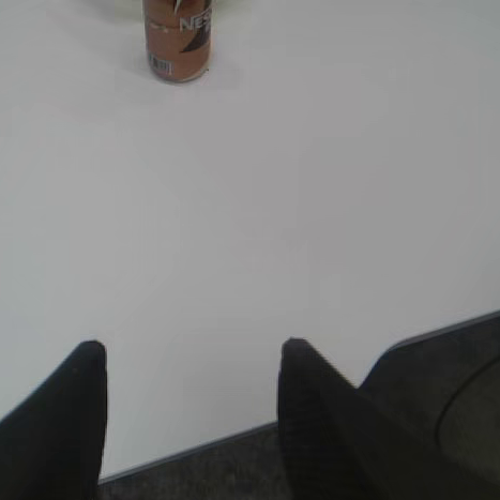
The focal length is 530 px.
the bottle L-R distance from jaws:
1cm left
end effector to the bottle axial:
36cm
